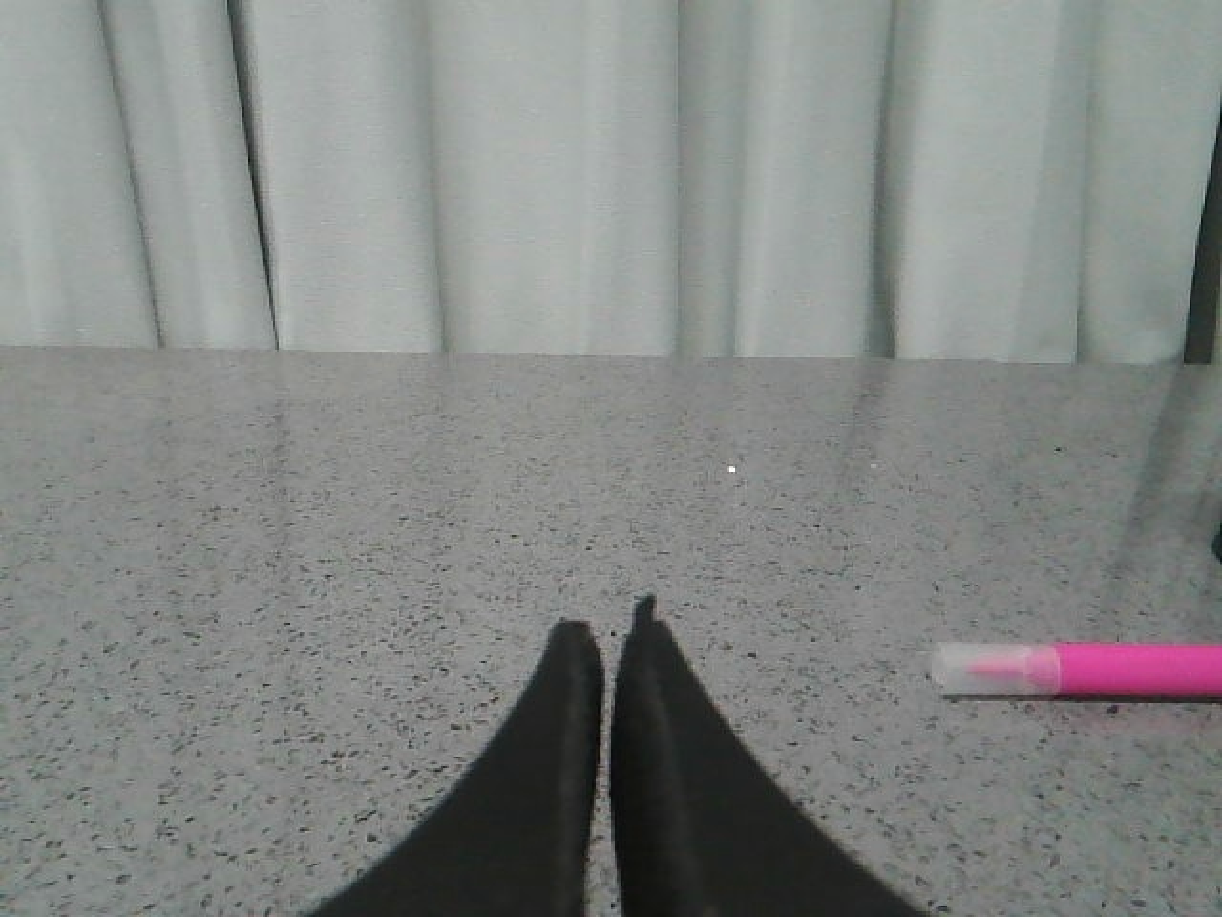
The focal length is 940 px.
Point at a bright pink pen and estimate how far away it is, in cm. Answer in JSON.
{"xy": [969, 669], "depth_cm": 28.7}
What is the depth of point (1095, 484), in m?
0.453
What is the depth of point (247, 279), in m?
0.596
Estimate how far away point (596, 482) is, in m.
0.433
